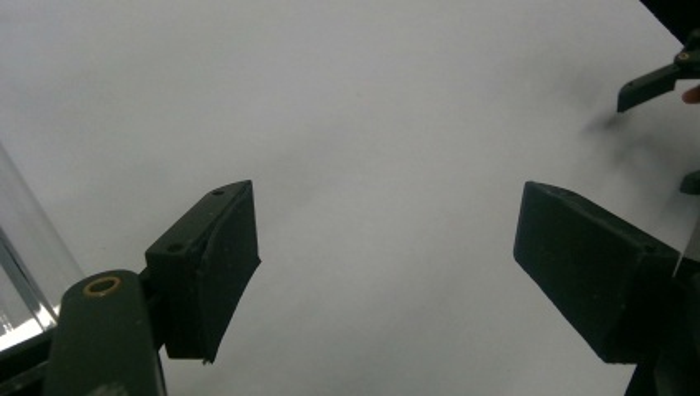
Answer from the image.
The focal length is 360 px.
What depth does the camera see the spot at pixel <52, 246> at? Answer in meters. about 0.154 meters
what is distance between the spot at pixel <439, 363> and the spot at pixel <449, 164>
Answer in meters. about 0.122 meters
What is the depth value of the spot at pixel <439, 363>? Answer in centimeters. about 18.9 centimeters
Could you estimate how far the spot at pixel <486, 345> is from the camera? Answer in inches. about 7.9 inches
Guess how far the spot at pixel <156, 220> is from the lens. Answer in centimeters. about 16.9 centimeters
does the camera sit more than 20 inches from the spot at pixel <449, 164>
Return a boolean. false
